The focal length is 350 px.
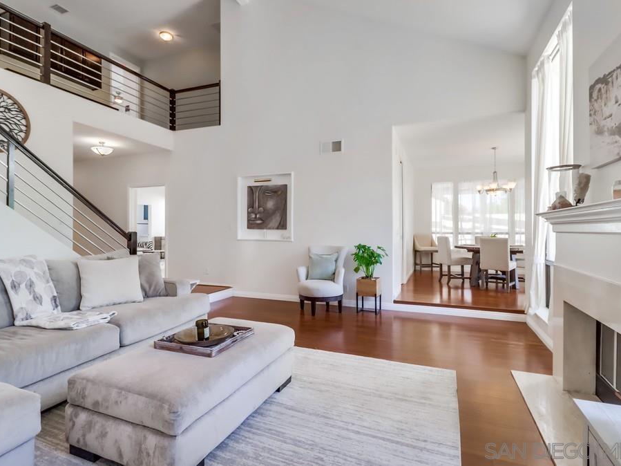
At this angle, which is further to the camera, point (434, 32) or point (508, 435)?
point (434, 32)

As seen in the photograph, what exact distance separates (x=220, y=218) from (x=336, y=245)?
2207mm

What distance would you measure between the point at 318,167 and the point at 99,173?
191 inches

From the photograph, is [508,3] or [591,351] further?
[508,3]

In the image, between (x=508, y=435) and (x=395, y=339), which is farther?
(x=395, y=339)

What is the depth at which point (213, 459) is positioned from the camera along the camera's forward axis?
1727mm

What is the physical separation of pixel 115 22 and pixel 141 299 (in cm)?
607

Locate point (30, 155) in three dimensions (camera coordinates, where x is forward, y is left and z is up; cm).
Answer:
(330, 271, 74)

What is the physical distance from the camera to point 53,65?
6371mm

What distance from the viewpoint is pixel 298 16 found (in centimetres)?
547

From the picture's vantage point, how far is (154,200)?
978 cm

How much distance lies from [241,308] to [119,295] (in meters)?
2.15

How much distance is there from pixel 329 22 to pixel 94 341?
5.20 metres

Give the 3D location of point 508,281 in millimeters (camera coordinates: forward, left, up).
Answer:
(6067, -3437, -835)

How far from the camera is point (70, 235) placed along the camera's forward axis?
4672 mm

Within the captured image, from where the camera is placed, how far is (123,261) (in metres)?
3.31

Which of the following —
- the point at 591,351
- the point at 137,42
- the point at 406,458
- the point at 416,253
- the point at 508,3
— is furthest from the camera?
the point at 416,253

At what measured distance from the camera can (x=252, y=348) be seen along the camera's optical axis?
2082 mm

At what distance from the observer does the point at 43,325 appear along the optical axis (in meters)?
2.38

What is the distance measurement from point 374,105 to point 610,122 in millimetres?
3231

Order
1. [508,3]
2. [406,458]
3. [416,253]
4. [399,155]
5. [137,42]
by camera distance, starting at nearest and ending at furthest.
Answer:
[406,458] < [508,3] < [399,155] < [137,42] < [416,253]

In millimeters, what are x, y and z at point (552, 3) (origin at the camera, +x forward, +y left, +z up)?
(3405, -2348, 2226)

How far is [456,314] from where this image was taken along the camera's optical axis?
4754 millimetres
